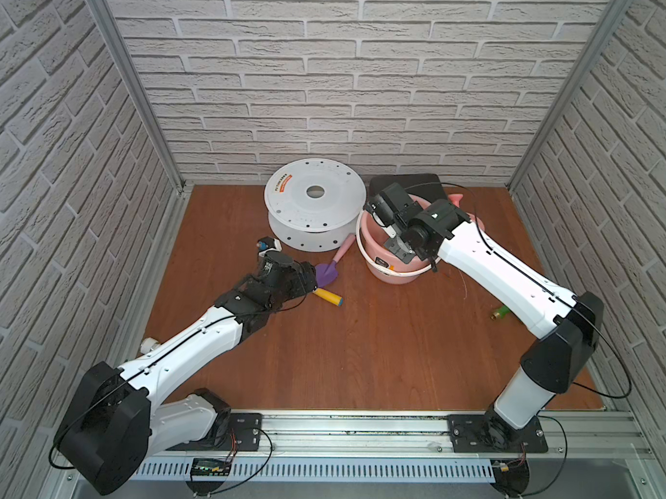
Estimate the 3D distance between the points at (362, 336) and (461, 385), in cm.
25.3
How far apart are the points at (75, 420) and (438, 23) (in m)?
1.015
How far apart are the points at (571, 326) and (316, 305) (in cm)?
61.4
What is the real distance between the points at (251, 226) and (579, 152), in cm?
95.3
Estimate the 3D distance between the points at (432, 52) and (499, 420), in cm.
84.9
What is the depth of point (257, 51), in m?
0.908
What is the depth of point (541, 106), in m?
1.026
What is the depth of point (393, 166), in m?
1.213
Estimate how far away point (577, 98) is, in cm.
95.6
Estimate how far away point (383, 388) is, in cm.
81.9
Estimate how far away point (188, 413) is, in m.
0.581
